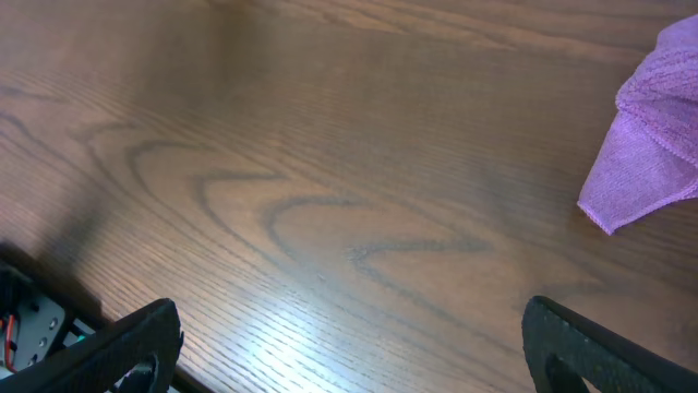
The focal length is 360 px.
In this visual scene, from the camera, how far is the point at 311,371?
0.291 metres

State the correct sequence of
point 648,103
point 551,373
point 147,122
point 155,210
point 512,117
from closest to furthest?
point 551,373, point 648,103, point 512,117, point 155,210, point 147,122

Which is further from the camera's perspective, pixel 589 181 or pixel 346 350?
pixel 346 350

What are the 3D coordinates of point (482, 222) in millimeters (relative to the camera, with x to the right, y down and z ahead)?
(110, 22, 285)

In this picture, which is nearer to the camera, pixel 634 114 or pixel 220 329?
pixel 634 114

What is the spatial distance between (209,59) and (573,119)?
1.277ft

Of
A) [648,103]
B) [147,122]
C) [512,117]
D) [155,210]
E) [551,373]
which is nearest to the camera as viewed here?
[551,373]

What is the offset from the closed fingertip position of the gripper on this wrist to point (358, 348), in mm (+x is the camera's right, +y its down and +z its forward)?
(10, 90, 191)

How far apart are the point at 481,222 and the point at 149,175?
1.167ft

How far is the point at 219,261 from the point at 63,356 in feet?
0.952

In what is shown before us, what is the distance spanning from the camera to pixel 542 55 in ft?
1.017

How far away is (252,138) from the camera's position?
1.229 ft

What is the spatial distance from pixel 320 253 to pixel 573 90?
10.10 inches

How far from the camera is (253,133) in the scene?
1.233 feet

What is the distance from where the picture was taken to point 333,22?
388mm

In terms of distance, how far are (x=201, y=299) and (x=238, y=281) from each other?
43 mm

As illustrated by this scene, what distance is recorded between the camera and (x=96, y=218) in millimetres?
407

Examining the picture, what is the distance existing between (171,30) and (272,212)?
303 millimetres

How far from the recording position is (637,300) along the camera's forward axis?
242mm

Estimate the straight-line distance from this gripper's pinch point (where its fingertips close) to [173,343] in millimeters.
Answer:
46

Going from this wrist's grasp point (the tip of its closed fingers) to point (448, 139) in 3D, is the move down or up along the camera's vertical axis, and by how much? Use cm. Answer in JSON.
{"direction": "up", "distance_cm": 8.4}

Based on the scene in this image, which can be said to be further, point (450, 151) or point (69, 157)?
point (69, 157)

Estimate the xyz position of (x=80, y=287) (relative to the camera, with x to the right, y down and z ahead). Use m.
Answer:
(-0.293, 0.102, 0.387)

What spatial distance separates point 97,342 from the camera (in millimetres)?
70

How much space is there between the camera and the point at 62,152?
0.456 meters

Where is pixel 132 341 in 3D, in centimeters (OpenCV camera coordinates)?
(-4.7, 3.2, 7.7)

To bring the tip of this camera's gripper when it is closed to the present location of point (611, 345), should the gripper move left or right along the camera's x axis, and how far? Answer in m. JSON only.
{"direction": "right", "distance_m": 0.050}
